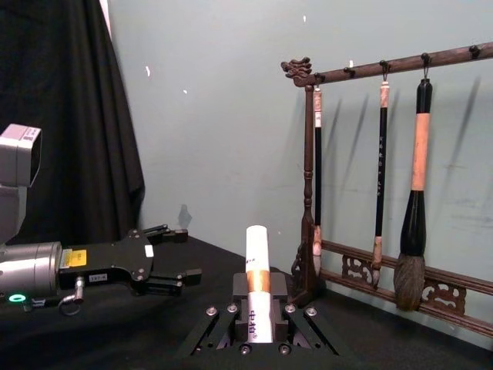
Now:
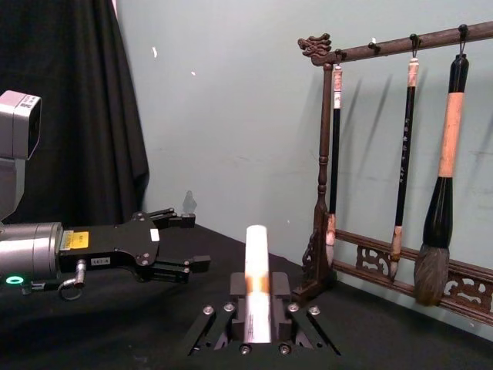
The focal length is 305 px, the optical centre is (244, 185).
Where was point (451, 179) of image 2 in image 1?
[422, 192]
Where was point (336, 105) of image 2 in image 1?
[317, 124]
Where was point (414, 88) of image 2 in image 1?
[386, 108]
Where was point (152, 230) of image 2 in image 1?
[146, 246]
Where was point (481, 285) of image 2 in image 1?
[455, 290]
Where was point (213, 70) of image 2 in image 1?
[204, 89]
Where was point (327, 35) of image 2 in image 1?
[308, 59]
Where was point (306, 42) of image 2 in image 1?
[288, 65]
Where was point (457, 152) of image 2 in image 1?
[431, 165]
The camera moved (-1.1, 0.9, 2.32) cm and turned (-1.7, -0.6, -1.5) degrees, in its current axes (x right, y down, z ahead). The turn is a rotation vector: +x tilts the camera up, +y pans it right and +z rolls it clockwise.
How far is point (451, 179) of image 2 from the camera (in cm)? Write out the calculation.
Match in image 1: (422, 192)
Lens distortion: small
Corrected for the turn = (422, 192) rotated by (1.7, 0.6, 1.5) degrees = (426, 188)
Shift in x = 426 - 451 = -25 px
Pixels from centre = 426 - 244 = 182 px
Depth = (focal length * move right - pixels from centre * move ahead) / shift = (305 * (-1.1) - 182 * 2.32) / (-25) = (-335.5 - 422.24) / (-25) = -757.74 / (-25) = 30.3 cm
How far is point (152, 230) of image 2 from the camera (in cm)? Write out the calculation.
Match in image 1: (146, 246)
Lens distortion: small
Corrected for the turn = (146, 246) rotated by (1.7, 0.6, 1.5) degrees = (149, 234)
Shift in y = 234 - 230 = 4 px, too small to triangulate
Depth ≈ 33.7 cm
